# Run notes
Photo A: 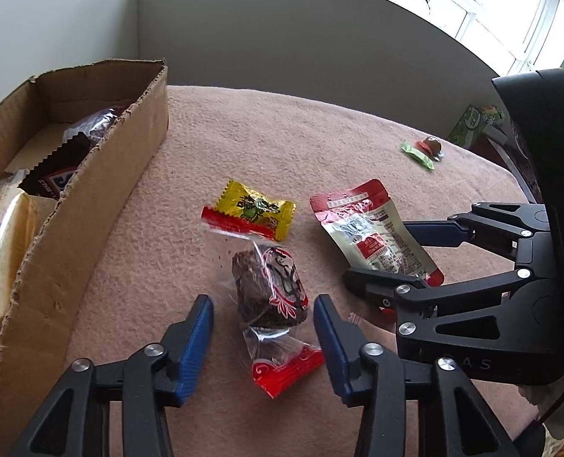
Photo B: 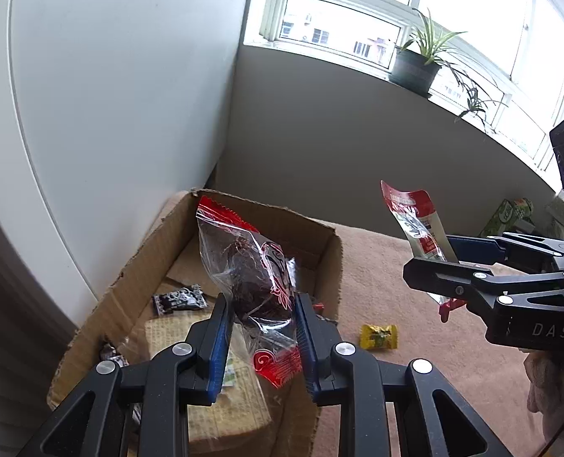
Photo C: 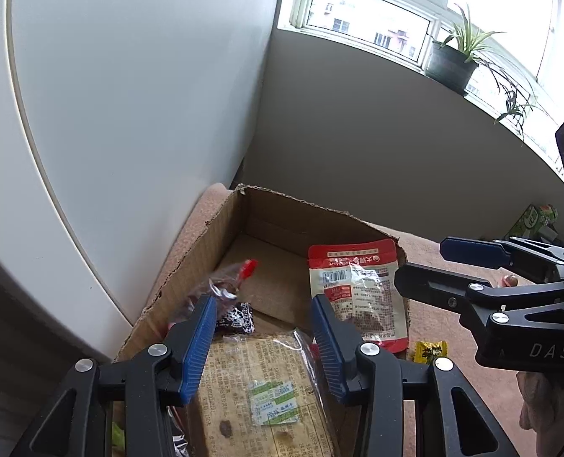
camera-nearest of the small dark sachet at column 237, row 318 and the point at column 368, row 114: the small dark sachet at column 237, row 318
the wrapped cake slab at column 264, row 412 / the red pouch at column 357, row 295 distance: 105 mm
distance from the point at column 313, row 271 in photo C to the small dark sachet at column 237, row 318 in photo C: 72 mm
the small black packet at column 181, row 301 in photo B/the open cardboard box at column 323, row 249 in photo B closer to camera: the small black packet
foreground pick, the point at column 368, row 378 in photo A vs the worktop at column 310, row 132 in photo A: the point at column 368, row 378 in photo A
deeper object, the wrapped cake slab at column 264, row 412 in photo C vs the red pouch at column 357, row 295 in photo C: the red pouch
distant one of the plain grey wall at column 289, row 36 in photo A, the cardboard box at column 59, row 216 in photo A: the plain grey wall
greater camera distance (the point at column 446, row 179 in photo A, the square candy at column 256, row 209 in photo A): the point at column 446, row 179 in photo A
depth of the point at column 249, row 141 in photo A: 203 mm
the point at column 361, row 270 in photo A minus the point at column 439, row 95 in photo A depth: -530 mm
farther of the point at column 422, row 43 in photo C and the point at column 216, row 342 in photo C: the point at column 422, row 43 in photo C
